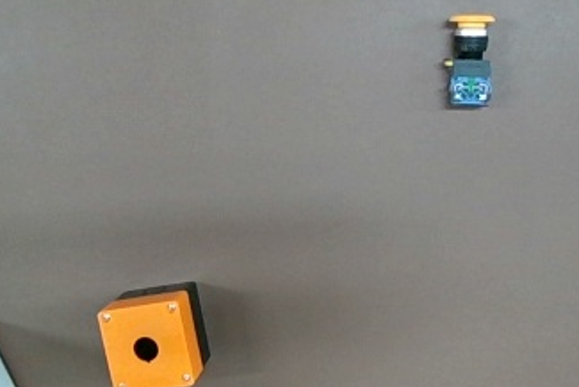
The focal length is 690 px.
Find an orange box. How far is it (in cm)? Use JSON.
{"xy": [154, 336], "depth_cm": 58.7}
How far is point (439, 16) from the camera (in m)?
0.607
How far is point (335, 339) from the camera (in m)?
0.649
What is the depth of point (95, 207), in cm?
63.7
